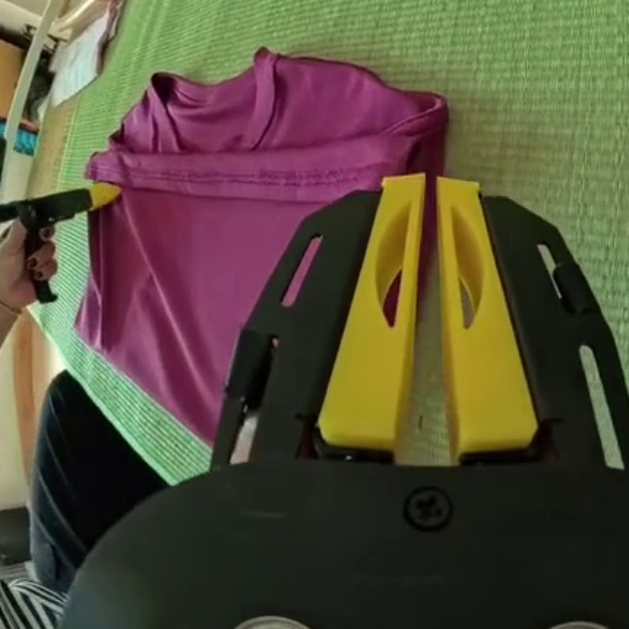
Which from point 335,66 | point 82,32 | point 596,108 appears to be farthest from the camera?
point 82,32

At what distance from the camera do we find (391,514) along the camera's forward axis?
0.05m

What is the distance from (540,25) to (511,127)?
6.7 cm

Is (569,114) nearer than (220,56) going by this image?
Yes

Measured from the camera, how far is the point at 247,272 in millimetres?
319

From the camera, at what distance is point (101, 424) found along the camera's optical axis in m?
0.53

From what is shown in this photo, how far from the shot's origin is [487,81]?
0.19m

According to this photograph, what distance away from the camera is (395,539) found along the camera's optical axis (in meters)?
0.05

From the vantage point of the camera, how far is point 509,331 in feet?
0.24

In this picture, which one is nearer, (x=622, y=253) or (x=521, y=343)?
(x=521, y=343)

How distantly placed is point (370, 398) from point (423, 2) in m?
0.27

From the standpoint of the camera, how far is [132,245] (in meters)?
0.44

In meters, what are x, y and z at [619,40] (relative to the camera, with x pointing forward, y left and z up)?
(0.136, -0.155, 0.136)

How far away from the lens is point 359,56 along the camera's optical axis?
24.8cm

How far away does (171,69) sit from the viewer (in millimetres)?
416

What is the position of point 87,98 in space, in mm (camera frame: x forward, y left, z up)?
(618, 428, 339)

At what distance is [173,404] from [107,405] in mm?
172

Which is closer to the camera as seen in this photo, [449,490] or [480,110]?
[449,490]

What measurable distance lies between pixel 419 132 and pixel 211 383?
260 millimetres

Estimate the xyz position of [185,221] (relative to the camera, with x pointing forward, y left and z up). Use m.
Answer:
(0.377, 0.124, 0.080)

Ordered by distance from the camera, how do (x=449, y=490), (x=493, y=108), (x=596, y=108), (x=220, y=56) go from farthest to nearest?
(x=220, y=56)
(x=493, y=108)
(x=596, y=108)
(x=449, y=490)

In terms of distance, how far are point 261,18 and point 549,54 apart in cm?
27.4

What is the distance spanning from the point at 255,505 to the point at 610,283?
185mm
